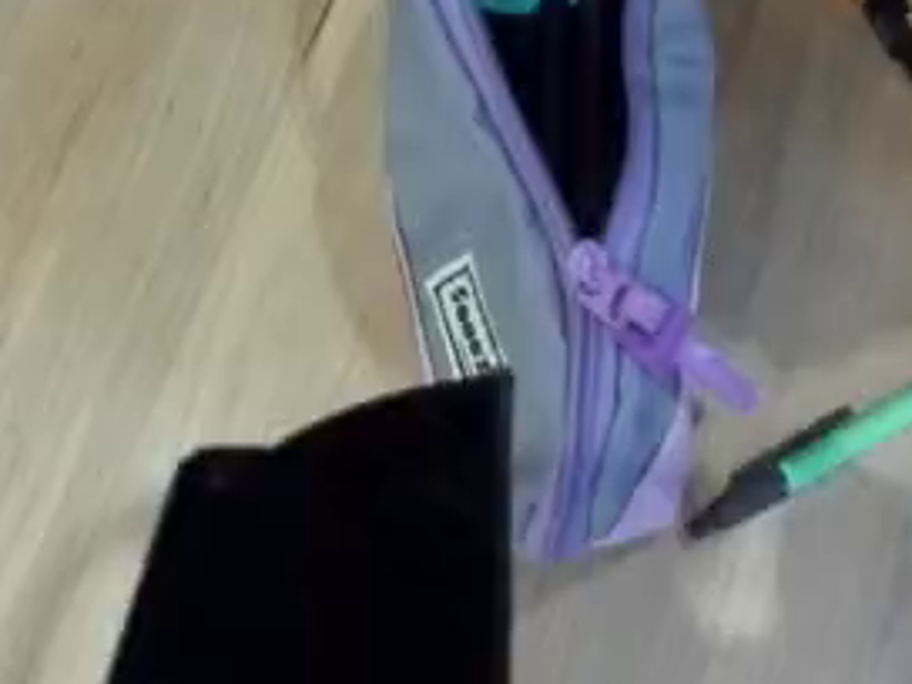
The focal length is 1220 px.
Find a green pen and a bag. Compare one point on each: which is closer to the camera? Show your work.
Green pen: at (806, 461), depth ≈ 36.8 cm
Bag: at (551, 256), depth ≈ 30.5 cm
Compare the depths: 30.5 < 36.8
Closer to the camera: bag
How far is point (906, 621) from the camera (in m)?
0.368
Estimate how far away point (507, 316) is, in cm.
32.2
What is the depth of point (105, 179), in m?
0.386
